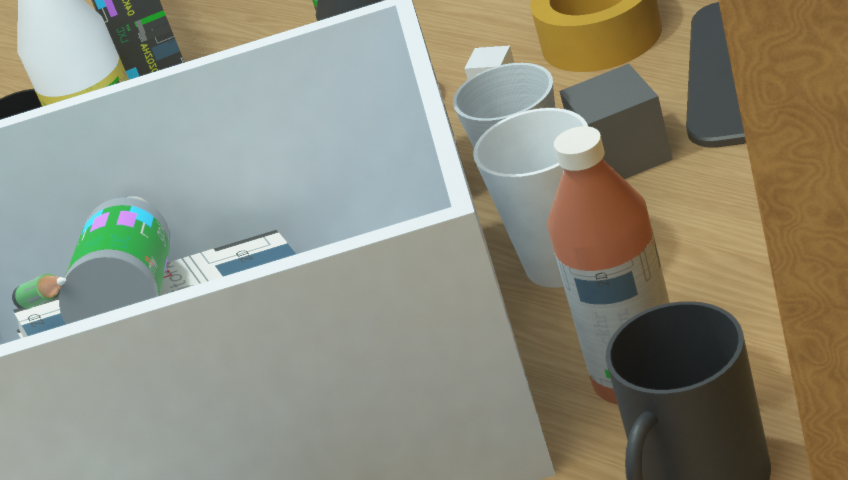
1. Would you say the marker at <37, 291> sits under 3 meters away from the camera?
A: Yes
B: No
A
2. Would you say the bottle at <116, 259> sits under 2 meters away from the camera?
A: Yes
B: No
A
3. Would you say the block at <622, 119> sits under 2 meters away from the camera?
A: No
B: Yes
B
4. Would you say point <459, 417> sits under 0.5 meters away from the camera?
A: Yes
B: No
B
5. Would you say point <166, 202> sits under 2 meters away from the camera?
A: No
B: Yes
B
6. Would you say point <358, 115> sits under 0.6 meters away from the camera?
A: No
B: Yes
A
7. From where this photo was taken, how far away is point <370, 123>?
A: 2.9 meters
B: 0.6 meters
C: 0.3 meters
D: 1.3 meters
D
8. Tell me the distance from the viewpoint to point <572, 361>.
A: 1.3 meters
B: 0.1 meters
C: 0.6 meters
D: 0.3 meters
A
